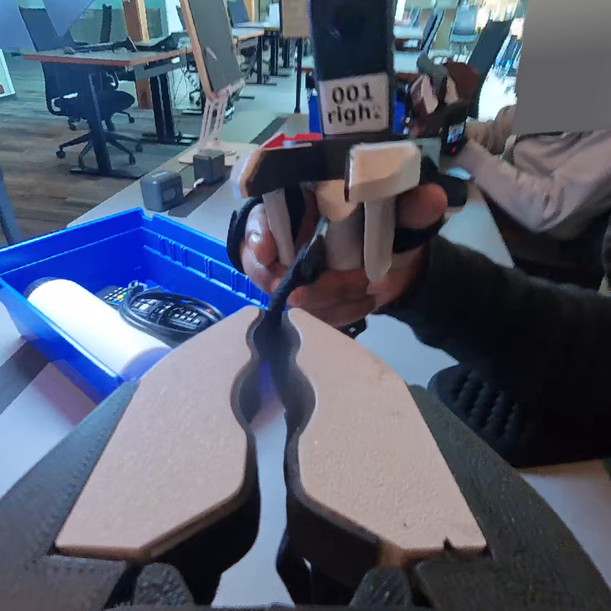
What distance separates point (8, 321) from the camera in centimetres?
53.2

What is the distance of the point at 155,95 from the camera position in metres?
3.974

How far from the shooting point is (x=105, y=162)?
3239 mm

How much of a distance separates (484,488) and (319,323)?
0.188 feet

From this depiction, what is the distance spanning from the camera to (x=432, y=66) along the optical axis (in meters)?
1.158

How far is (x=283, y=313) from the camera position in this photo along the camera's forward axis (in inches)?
4.81

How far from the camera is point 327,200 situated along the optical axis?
240 mm

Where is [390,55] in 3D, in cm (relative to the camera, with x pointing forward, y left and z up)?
(25.8, -4.4, 13.4)

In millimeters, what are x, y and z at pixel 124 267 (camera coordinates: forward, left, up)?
(599, 255, 50)

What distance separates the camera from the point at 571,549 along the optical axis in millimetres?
64

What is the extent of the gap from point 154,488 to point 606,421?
435 millimetres

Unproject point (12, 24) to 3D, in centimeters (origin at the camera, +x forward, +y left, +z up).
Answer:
(56.4, 37.5, 35.1)

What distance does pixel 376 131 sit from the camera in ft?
0.927

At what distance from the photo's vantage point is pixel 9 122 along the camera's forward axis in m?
4.562

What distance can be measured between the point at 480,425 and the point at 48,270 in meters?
0.508
